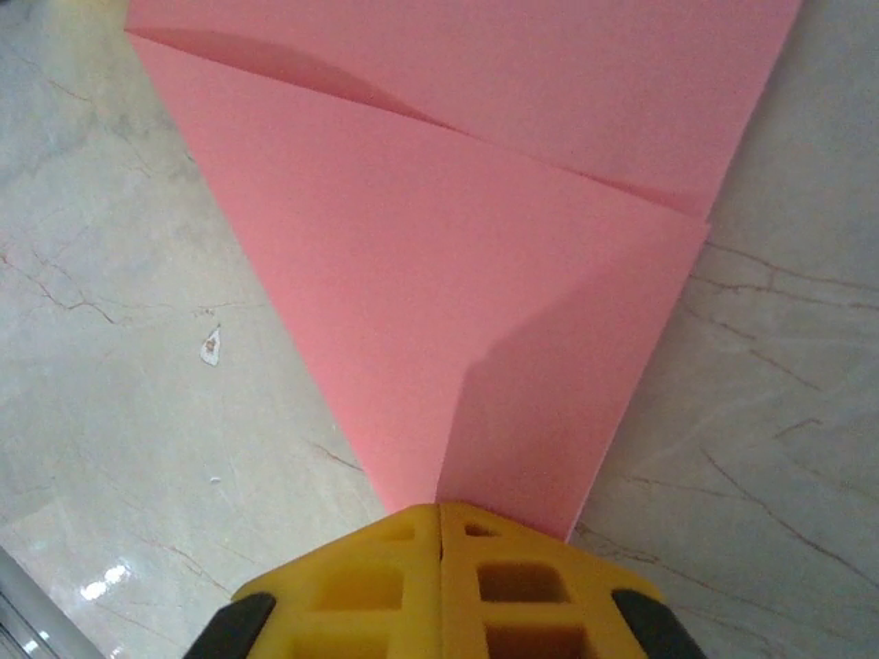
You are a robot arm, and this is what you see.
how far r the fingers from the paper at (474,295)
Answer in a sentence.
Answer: The straight-line distance between the gripper tips and the paper at (474,295) is 1.7 in.
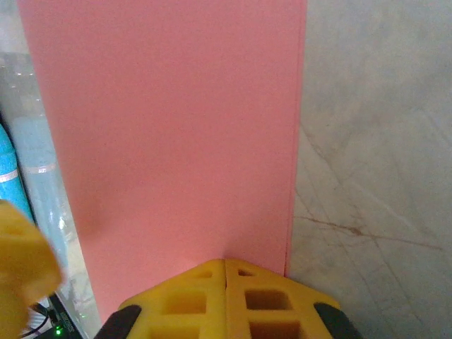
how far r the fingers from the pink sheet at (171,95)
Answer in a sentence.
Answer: The straight-line distance between the gripper tips and the pink sheet at (171,95) is 2.4 in.
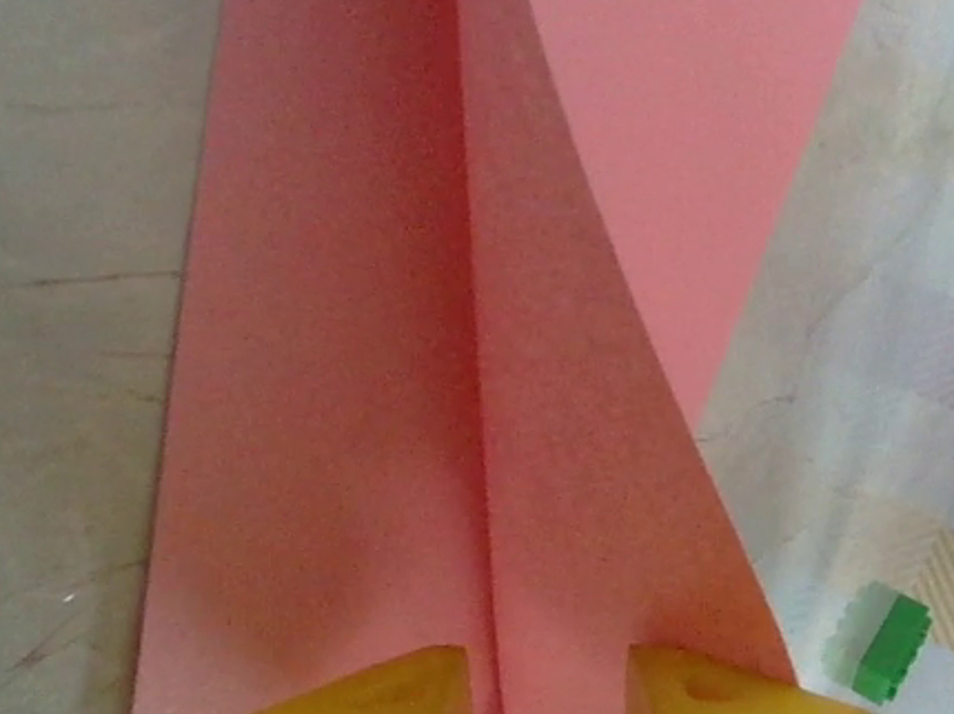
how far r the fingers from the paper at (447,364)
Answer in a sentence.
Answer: The straight-line distance between the gripper tips and the paper at (447,364) is 1.4 in.
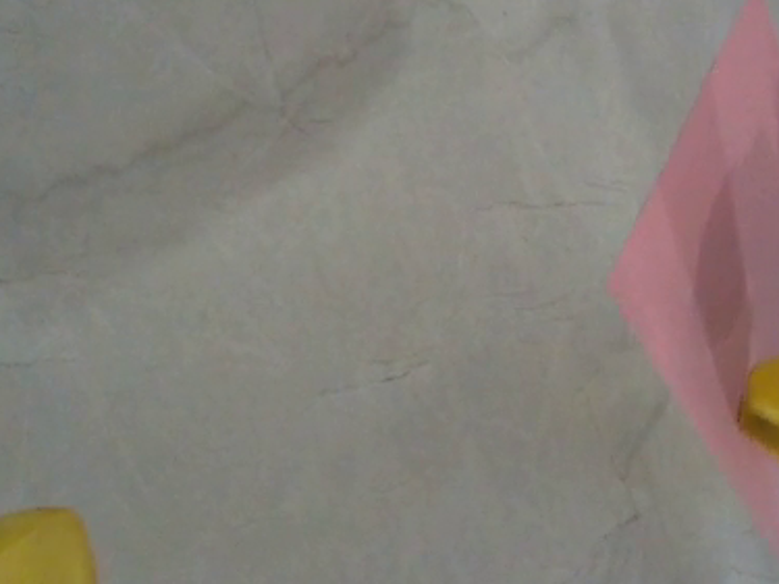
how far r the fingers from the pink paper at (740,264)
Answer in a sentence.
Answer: The straight-line distance between the gripper tips and the pink paper at (740,264) is 11.4 in.
